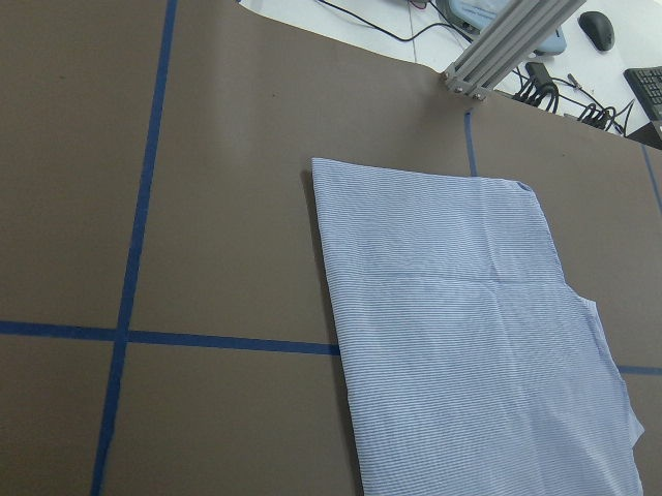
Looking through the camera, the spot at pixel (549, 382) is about 54.6 cm away.
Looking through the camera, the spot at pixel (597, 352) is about 59.2 cm away.
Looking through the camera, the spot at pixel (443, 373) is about 49.4 cm away.
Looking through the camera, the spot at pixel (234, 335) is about 42.5 cm away.
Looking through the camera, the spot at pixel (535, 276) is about 60.3 cm away.
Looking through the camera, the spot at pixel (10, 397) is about 34.2 cm away.
